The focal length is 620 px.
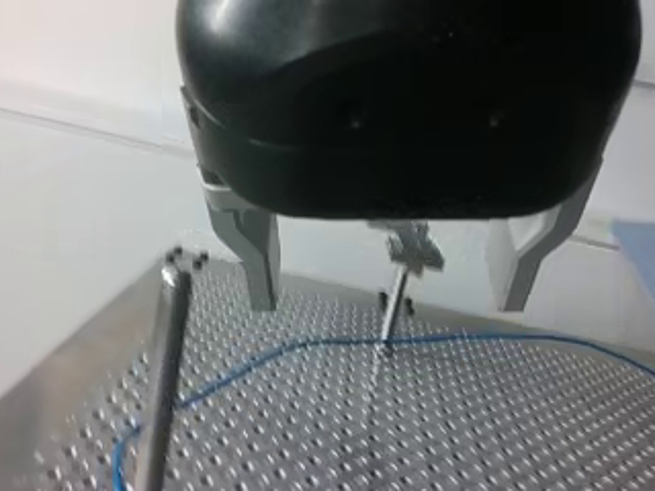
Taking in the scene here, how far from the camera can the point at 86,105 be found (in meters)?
1.17

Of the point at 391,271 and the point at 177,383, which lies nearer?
the point at 177,383

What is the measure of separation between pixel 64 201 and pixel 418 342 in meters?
0.86

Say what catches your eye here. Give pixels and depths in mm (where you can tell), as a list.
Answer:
- perforated table (557, 430): 500 mm
- upright post (396, 297): 562 mm
- cable (516, 336)

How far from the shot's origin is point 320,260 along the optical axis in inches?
47.98

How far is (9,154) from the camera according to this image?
1.19 m

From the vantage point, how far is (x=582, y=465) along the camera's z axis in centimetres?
45.6

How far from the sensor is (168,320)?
228 millimetres

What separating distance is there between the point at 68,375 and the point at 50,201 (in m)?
0.86

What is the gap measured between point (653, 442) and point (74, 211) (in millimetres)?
1055

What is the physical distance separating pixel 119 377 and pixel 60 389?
41 mm

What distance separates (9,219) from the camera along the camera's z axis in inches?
48.16

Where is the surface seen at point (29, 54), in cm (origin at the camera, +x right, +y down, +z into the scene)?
(-54.2, -34.8, 116.1)

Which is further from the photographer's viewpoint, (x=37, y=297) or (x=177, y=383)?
(x=37, y=297)

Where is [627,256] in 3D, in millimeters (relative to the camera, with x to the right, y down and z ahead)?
(520, 20, 1071)

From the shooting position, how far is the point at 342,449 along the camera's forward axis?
0.42m

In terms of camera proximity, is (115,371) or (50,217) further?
(50,217)

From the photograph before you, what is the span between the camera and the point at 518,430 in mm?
487
